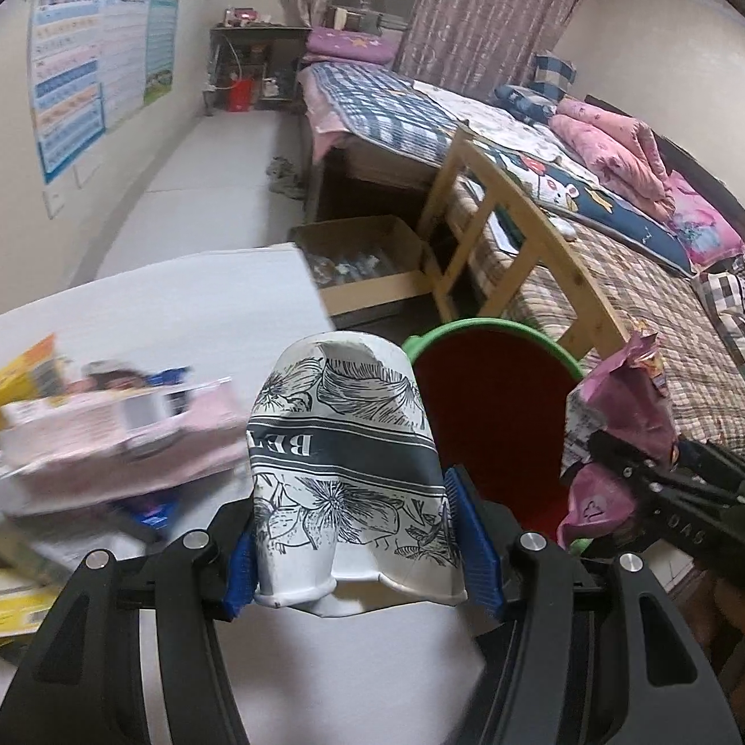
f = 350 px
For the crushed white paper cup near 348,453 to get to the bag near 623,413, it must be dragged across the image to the right.
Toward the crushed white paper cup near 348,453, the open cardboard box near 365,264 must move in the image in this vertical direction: down.
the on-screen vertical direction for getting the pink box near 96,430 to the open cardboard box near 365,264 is up
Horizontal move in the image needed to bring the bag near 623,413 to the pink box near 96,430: left.
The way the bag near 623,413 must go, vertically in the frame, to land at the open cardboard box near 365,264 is up.
